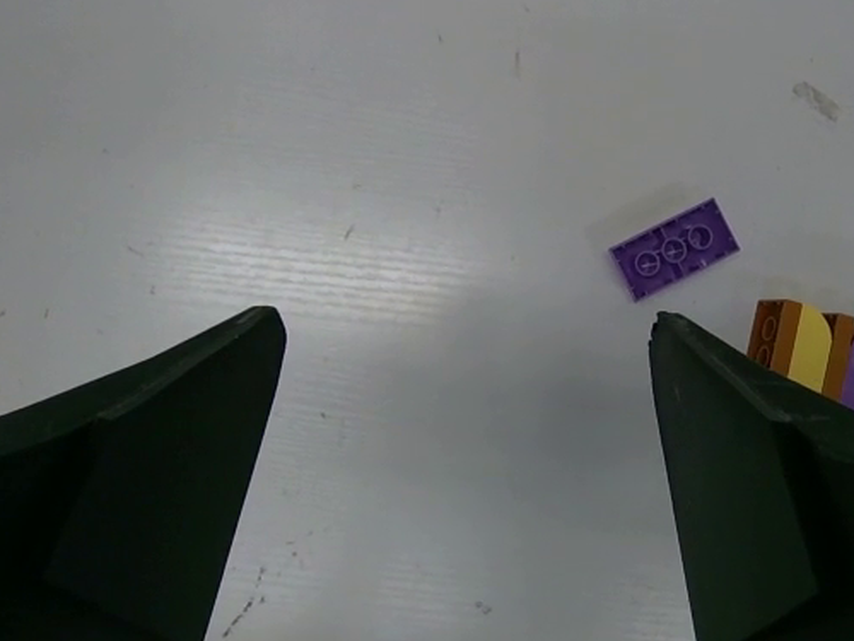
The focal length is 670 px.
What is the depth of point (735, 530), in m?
0.094
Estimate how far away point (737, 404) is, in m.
0.092
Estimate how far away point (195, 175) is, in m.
0.366
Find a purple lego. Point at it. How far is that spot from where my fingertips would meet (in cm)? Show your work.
Where the fingertips would meet: at (456, 326), depth ≈ 14.9 cm
Purple lego: at (694, 240), depth ≈ 35.5 cm
Forward = object depth − fingertip depth = 35.5 − 14.9 = 20.6 cm
Right of the fingertips ≈ 11.8 cm
Down from the fingertips ≈ -2.2 cm
Total distance = √(forward² + right² + down²) = √(20.6² + 11.8² + (-2.2)²) = 23.8 cm
